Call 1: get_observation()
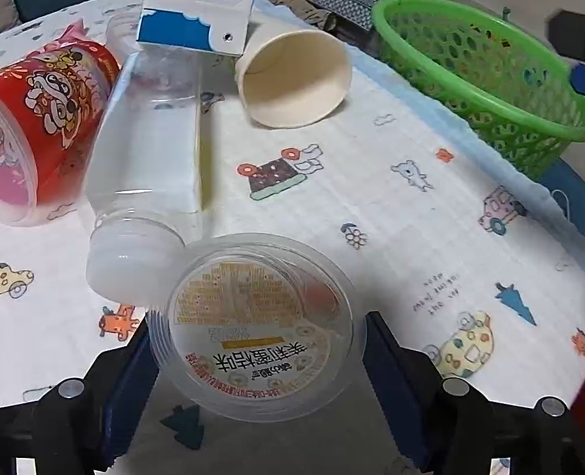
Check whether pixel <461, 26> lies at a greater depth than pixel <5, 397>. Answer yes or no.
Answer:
yes
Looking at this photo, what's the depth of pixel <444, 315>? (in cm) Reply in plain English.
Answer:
Roughly 16.1 centimeters from the viewpoint.
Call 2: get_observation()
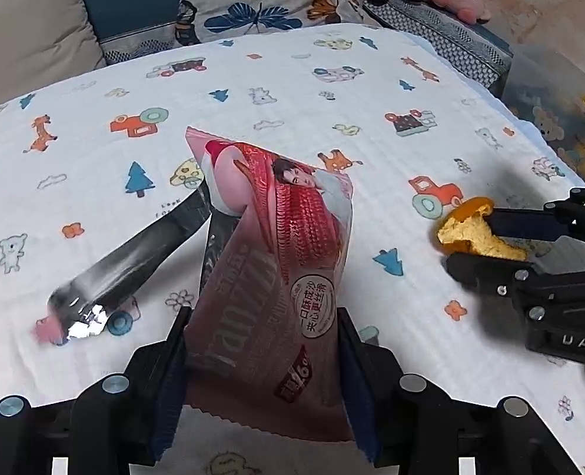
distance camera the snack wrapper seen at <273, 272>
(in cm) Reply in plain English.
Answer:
It's 10.7 centimeters away.
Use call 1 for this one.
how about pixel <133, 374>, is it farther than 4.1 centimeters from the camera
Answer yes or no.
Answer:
yes
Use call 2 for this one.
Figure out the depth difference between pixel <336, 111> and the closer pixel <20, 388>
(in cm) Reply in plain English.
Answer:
15.1 centimeters, approximately.
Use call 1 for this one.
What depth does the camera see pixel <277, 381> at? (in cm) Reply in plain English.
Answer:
That's 10.5 centimeters.
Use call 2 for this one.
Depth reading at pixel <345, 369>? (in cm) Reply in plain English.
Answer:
Around 9.9 centimeters.
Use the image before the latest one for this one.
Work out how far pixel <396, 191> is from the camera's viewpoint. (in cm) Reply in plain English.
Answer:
It's 20.6 centimeters away.
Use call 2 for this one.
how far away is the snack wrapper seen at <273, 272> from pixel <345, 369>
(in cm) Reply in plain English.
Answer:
Around 3.5 centimeters.
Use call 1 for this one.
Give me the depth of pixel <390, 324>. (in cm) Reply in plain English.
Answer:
Approximately 15.6 centimeters.
